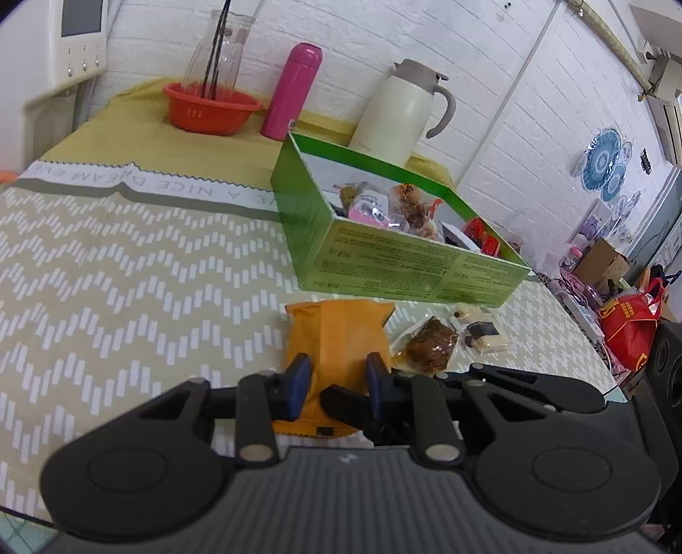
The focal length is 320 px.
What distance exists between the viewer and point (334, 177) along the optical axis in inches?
16.77

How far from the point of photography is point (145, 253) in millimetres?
207

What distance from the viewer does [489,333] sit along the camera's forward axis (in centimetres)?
30.8

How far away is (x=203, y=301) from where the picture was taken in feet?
0.66

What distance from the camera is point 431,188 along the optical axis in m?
0.49

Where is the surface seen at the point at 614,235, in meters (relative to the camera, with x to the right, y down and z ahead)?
(1.611, -0.294, 1.424)

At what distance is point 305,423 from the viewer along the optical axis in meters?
0.15

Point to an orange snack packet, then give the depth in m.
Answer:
(337, 333), 0.168 m

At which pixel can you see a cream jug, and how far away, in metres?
(401,115), 0.581 metres

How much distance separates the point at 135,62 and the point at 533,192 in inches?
50.00

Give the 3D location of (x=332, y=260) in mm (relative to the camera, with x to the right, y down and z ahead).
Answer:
(-15, -17, 245)

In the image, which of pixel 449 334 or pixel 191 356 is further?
pixel 449 334

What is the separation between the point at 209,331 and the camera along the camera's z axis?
187 millimetres

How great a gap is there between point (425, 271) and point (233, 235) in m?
0.18

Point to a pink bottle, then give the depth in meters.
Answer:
(292, 92), 0.512 meters

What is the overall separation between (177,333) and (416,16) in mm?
767

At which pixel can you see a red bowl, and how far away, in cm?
(211,109), 40.6 cm

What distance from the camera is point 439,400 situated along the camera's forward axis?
0.277ft

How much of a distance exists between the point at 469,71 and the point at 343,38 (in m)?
0.34

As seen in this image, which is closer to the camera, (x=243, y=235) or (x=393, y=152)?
(x=243, y=235)

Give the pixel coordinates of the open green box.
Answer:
[405,264]

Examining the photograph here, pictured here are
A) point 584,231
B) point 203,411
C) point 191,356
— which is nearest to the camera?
point 203,411
